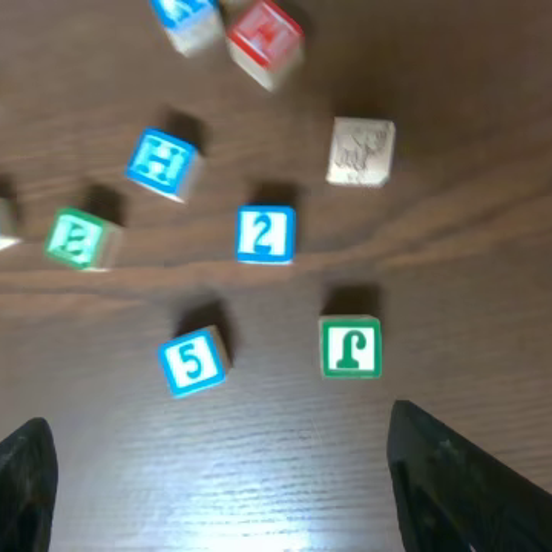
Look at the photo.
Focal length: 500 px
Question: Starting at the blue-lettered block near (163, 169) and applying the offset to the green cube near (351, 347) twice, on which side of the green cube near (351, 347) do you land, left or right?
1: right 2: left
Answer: 1

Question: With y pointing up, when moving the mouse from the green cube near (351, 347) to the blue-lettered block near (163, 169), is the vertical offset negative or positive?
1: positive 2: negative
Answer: 1

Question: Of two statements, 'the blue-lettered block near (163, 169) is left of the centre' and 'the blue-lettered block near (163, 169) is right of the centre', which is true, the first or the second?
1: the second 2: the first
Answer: 2

